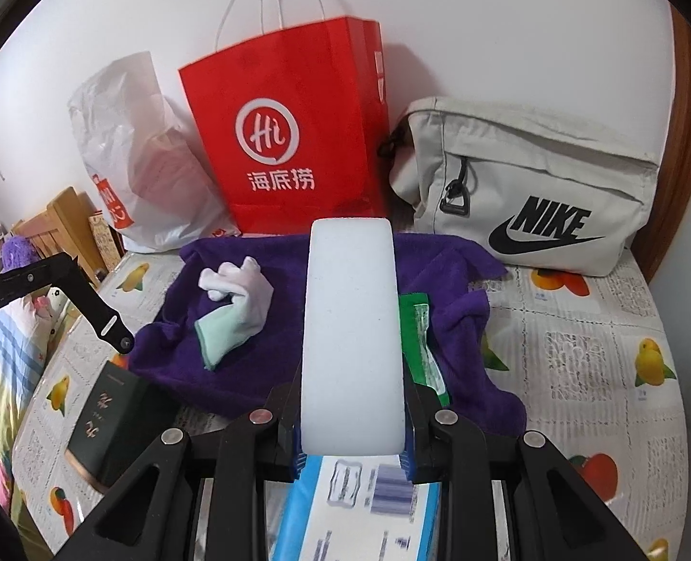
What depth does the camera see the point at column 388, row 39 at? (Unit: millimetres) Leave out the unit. 288
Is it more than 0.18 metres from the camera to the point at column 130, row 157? yes
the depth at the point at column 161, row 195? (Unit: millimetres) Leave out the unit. 348
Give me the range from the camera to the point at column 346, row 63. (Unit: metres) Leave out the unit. 0.228
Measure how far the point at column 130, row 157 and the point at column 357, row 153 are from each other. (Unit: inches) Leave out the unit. 11.8
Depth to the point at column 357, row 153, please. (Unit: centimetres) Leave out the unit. 29.6
